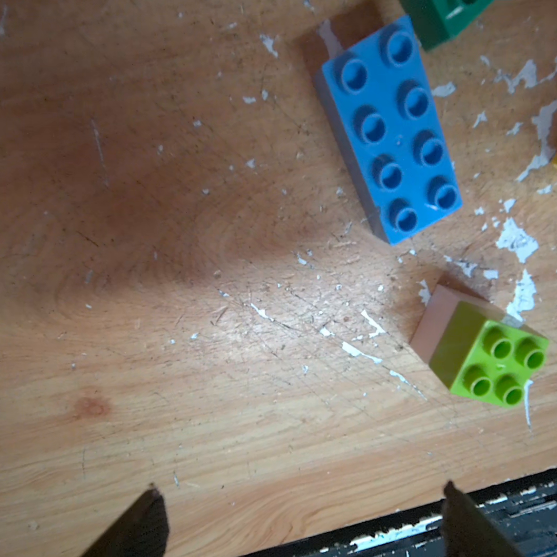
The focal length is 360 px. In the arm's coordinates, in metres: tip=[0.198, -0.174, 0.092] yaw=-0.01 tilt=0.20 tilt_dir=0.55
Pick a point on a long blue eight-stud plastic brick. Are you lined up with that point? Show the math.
Long blue eight-stud plastic brick: pixel (371, 84)
Spot straight below the gripper: (270, 357)
Gap right in the picture ≈ 0.034 m
Gap up in the picture ≈ 0.103 m
Picture right, in the arm's axes = (cos(yaw), sin(yaw)) = (cos(-0.01), sin(-0.01)) = (1.000, -0.010)
Picture up, in the arm's axes = (-sin(yaw), cos(yaw)) = (0.010, 1.000)
Move = gap right · picture right + gap up · picture up = 0.034 · (1.000, -0.010) + 0.103 · (0.010, 1.000) = (0.035, 0.103) m
Target = tip + move = (0.198, -0.174) + (0.035, 0.103) = (0.233, -0.071) m
Distance to move = √(0.035² + 0.103²) = 0.109 m
Lined up (within 0.02 m)? 0.109 ≥ 0.02, so no
